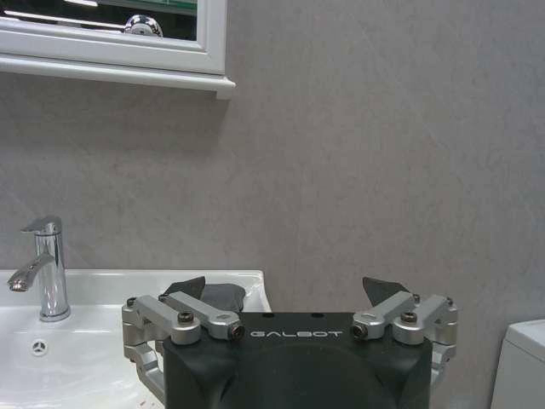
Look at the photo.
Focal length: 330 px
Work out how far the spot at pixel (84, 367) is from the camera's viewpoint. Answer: 57.3 cm, roughly.
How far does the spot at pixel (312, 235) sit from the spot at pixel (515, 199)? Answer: 53.6 cm
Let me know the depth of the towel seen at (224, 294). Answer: It's roughly 64.9 cm from the lens.
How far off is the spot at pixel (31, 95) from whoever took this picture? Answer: Close to 61.4 cm.
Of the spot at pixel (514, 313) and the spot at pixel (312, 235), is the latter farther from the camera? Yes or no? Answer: No
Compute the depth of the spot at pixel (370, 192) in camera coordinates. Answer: That's 76.6 cm.
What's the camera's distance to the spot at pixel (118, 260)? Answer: It's 69.2 cm away.
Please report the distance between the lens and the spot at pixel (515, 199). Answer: Approximately 83.0 cm.
